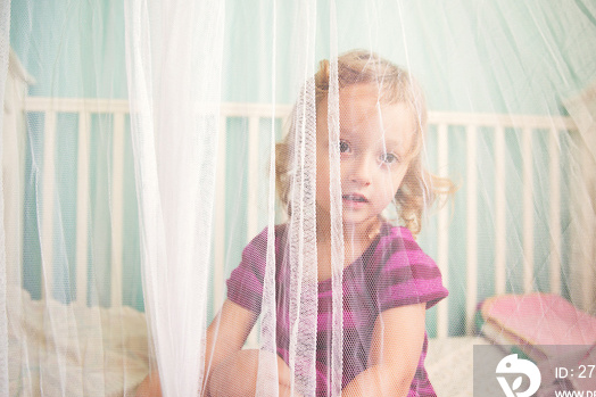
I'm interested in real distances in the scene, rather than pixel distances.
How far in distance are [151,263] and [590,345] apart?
603 millimetres

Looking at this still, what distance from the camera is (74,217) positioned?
533 millimetres

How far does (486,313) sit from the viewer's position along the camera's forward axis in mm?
518

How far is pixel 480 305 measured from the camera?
525mm

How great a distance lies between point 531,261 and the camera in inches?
20.2

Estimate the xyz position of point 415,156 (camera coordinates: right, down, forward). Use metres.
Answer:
(0.17, -0.06, 0.52)

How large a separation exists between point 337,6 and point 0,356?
67 centimetres

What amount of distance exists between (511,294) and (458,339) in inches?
3.8

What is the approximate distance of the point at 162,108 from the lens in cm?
48

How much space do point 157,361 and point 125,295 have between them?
12cm

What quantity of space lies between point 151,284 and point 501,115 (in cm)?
54

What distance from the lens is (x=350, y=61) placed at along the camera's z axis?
0.53 meters

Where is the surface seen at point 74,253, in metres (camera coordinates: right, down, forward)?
(-0.33, 0.08, 0.52)

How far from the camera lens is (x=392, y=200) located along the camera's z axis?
527 mm

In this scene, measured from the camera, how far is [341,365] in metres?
0.48

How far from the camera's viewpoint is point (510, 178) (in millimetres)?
532

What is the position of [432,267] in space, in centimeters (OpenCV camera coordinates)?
(19, 10, 52)

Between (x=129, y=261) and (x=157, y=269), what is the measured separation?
4.1 inches
